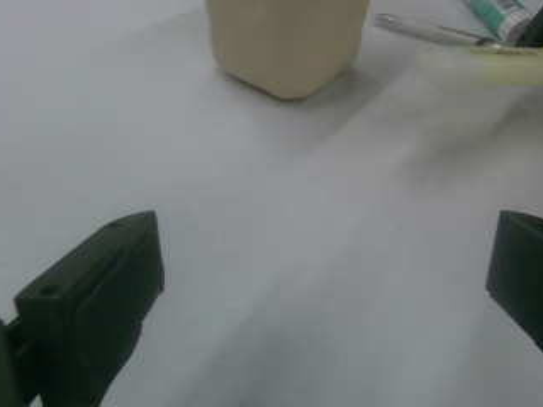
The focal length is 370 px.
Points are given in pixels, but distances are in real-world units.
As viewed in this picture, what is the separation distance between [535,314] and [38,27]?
356mm

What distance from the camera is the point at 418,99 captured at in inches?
9.45

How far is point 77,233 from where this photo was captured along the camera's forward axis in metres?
0.17

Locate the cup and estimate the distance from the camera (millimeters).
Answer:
[287,43], 197 millimeters

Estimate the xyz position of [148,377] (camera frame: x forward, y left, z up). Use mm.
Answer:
(133, 44, -62)

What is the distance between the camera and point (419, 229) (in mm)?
174

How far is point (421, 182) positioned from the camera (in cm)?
19.3

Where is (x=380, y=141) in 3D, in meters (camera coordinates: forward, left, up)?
(0.213, -0.064, 0.036)

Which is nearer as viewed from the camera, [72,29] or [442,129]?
[442,129]

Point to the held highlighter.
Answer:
(503,65)

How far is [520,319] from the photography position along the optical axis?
0.08m

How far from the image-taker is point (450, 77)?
0.546ft

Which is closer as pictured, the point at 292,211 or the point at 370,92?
the point at 292,211

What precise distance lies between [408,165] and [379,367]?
11.1 centimetres

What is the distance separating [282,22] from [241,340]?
15.4cm

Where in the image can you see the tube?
(498, 14)

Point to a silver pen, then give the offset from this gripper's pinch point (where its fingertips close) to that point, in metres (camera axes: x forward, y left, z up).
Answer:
(426,29), offset (0.178, -0.111, 0.148)

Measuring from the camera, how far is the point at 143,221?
87 millimetres

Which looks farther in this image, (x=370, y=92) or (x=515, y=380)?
(x=370, y=92)

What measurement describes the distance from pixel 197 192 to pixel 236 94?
0.09 meters

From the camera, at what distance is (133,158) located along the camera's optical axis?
20.2cm
